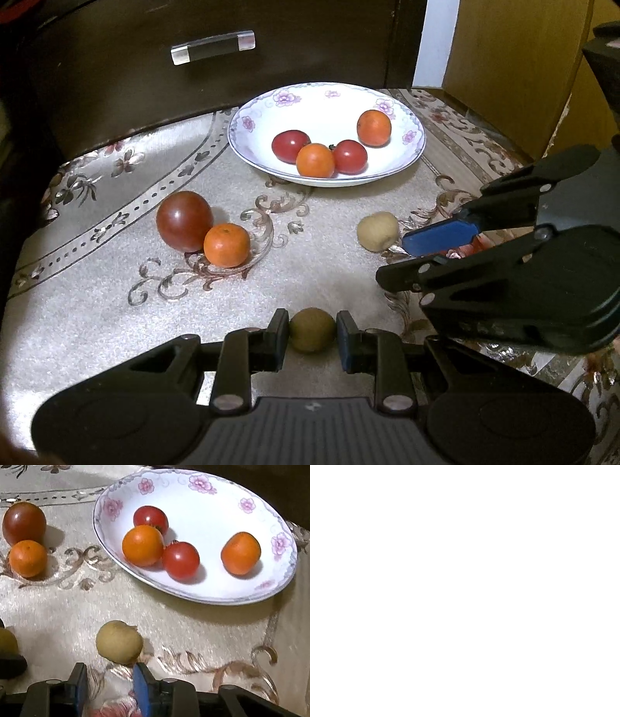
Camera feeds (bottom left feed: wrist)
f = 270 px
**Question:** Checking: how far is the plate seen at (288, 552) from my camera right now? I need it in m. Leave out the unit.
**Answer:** 0.213

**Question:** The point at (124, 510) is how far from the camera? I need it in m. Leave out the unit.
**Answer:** 0.245

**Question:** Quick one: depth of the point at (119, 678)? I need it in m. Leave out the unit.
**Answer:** 0.161

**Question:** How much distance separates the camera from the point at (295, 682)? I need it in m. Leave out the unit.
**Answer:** 0.171

